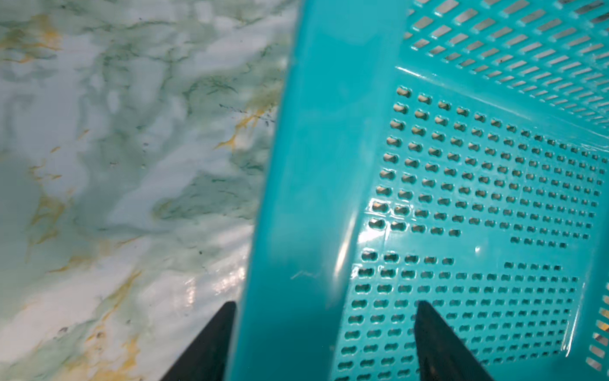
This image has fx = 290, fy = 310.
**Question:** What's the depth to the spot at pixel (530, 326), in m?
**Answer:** roughly 0.240 metres

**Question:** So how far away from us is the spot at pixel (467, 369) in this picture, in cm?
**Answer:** roughly 7.1 centimetres

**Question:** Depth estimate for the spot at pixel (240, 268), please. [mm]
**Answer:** roughly 158 millimetres

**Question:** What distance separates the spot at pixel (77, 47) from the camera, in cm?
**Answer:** roughly 11.5 centimetres

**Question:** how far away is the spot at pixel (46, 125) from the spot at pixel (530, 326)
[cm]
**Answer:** roughly 33.5 centimetres

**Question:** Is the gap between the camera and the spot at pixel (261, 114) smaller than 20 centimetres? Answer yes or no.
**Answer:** yes

